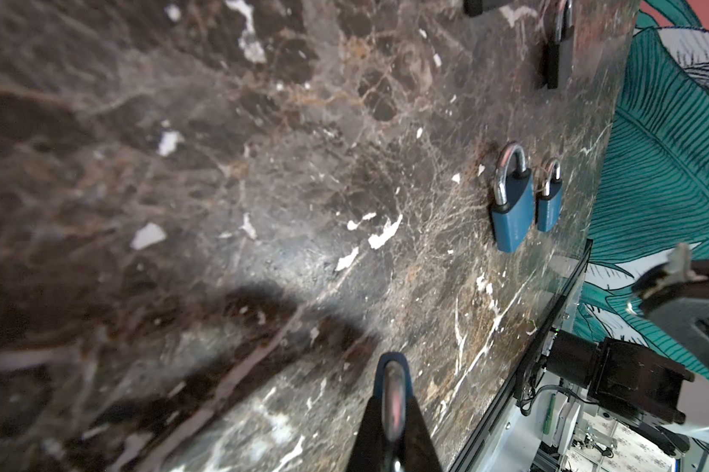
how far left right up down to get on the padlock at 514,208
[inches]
It needs 3.3 in right and 0.9 in up.
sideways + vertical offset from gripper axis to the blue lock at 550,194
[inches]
Jog 6.0 in right and 0.3 in up.
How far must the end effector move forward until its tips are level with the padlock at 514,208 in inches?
4.6 in along the approach axis.
